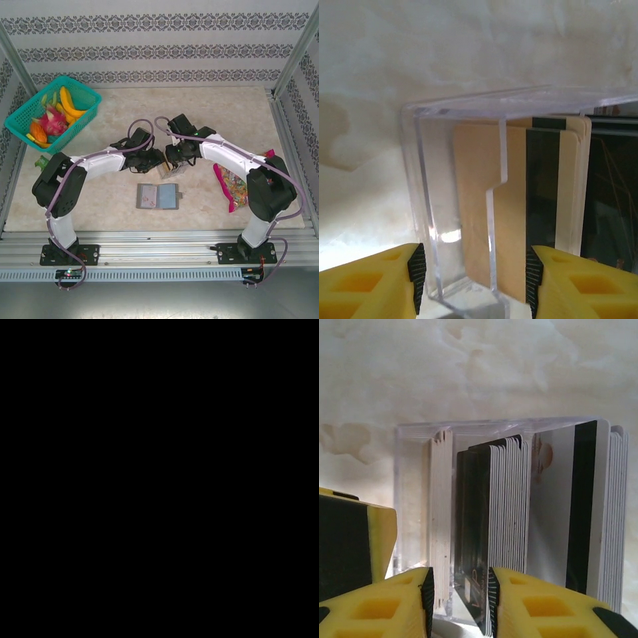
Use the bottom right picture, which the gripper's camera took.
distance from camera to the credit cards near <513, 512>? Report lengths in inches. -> 4.4 inches
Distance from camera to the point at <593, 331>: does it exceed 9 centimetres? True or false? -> true
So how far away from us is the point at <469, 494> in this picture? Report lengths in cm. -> 13.2 centimetres
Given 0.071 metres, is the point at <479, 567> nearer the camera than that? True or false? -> false
